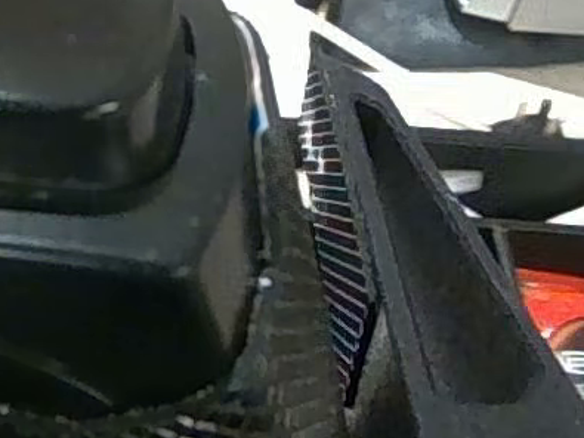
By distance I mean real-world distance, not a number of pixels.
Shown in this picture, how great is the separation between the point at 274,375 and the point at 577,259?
323mm

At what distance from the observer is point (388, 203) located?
0.100 metres

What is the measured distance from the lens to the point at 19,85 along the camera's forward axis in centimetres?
5.5

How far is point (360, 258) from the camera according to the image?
9.3 centimetres

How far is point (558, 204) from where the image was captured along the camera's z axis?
1.273ft

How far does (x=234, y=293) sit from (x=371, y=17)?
0.510 m

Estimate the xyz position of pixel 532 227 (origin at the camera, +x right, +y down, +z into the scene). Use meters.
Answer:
(0.085, 0.003, 0.366)

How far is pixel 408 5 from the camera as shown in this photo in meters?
0.567

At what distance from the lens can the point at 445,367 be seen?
0.084 meters

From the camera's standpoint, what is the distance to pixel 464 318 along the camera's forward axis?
0.287ft

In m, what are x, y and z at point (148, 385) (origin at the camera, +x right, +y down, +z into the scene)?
(-0.009, 0.011, 0.061)

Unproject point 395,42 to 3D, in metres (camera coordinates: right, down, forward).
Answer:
(0.056, -0.099, 0.548)

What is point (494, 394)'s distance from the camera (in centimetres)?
8.1

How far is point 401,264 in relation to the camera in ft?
0.305
